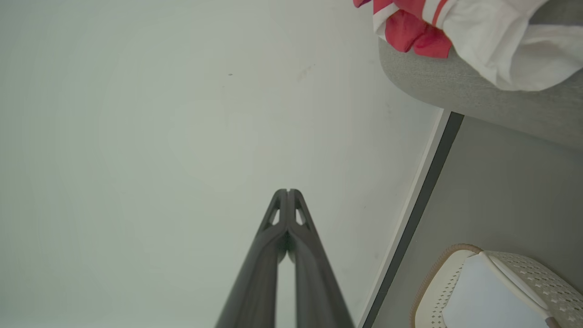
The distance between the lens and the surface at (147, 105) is 20 in.
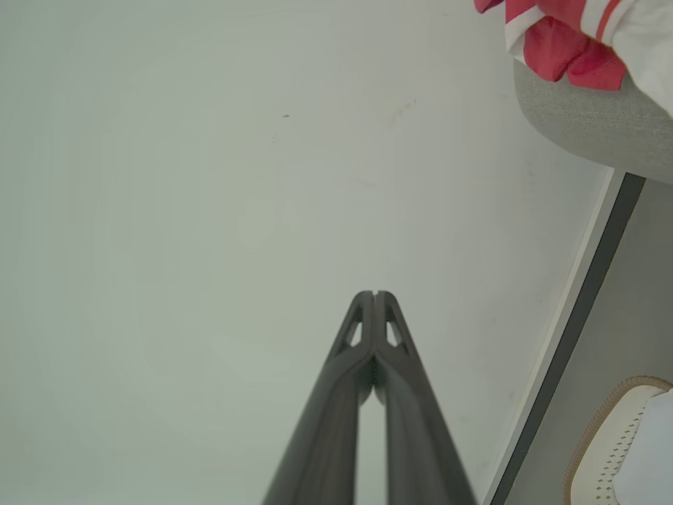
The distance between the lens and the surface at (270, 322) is 26 in.
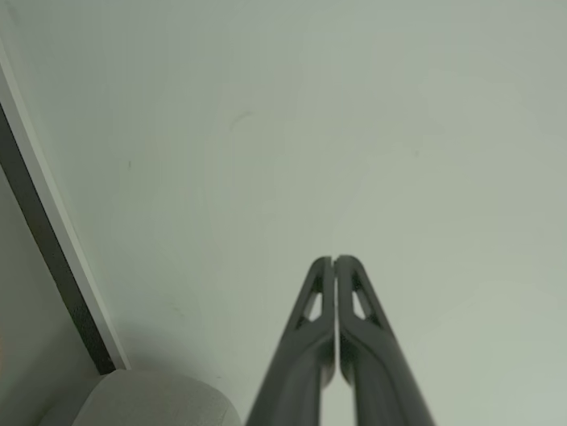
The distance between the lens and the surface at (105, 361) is 33 in.
